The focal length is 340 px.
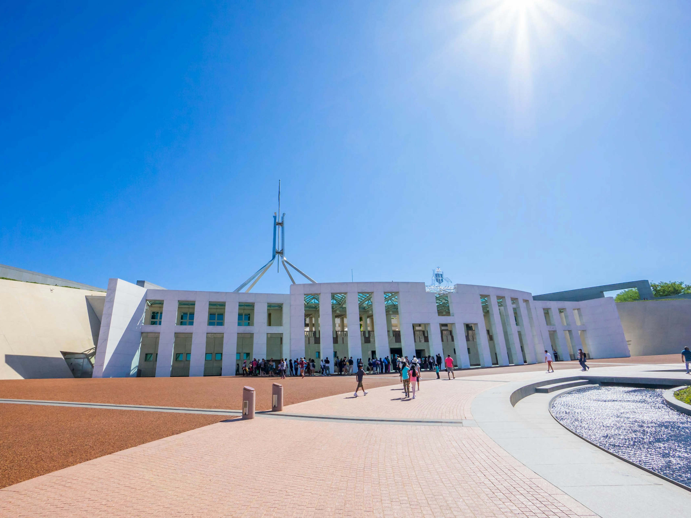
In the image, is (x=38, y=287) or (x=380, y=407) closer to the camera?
(x=380, y=407)

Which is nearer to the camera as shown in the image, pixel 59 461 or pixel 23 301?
pixel 59 461

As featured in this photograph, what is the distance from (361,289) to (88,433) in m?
29.1

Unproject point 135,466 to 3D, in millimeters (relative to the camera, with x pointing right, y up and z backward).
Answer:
(-3752, -3729, -5945)

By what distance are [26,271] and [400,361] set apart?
140 ft

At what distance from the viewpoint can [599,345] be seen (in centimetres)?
4756

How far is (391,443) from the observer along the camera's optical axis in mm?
7158

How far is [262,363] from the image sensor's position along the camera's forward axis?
32961mm

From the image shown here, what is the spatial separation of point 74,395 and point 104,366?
15482 millimetres

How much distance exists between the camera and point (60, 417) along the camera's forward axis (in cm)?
1043

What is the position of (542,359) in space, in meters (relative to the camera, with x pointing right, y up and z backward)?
(25.30, -13.09, -43.35)

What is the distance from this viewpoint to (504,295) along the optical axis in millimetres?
41173

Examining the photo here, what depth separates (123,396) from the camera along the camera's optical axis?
15.5 meters

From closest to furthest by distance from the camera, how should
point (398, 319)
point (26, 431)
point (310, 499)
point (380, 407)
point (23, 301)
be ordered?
point (310, 499)
point (26, 431)
point (380, 407)
point (23, 301)
point (398, 319)

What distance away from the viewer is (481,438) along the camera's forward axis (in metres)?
7.18

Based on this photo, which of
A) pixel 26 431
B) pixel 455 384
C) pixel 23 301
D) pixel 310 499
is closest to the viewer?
pixel 310 499

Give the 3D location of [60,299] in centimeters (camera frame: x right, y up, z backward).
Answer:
(-2754, -404, -3220)

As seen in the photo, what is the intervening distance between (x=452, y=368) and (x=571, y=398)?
1003 centimetres

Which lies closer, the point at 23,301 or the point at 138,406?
the point at 138,406

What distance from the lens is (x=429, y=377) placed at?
24473 mm

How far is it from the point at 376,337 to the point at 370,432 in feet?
88.2

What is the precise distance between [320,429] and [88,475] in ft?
16.1

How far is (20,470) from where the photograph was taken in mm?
5836
